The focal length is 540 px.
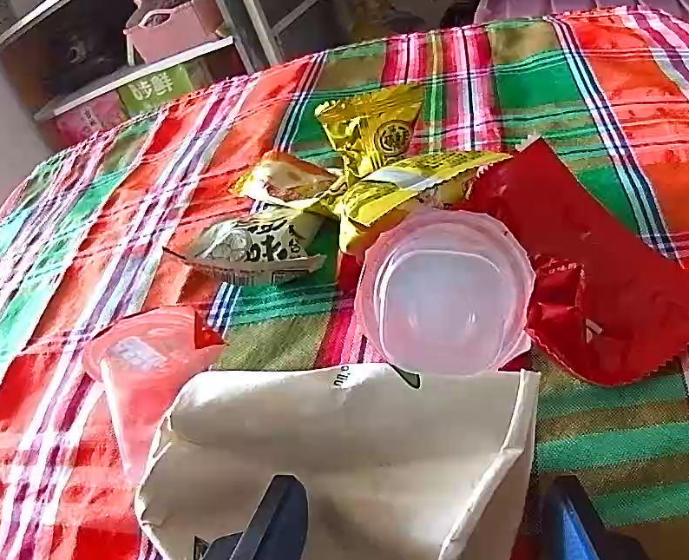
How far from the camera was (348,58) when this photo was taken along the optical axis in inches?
13.28

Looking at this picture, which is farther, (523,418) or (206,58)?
(206,58)

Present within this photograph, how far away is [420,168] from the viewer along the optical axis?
155 millimetres

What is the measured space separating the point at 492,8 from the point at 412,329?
100.9cm

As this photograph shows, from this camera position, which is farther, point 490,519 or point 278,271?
point 278,271

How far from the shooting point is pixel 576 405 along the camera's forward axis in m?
0.125

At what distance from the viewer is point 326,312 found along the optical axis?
0.184m

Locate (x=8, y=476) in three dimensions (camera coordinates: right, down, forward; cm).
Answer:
(-14.4, 7.4, 18.0)

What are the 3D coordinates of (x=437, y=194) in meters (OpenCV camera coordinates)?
(0.024, -0.023, 0.141)

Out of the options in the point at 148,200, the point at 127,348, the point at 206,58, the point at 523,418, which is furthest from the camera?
the point at 206,58

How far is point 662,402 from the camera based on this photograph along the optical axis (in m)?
0.115

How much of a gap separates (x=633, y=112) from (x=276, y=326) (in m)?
0.181

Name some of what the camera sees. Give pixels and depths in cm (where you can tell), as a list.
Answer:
- clear plastic cup (447,294)
- yellow wrappers (394,173): 15.5 cm
- red wrapper (599,277): 14.6 cm
- cream paper bag (364,494): 10.6 cm
- pink cup (147,372): 14.8 cm

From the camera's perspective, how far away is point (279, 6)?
3.236 ft

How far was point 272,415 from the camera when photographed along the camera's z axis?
11.3 cm

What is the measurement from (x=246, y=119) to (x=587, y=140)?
0.651 feet

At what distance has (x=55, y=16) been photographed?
1079 millimetres

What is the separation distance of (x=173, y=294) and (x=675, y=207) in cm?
19.9
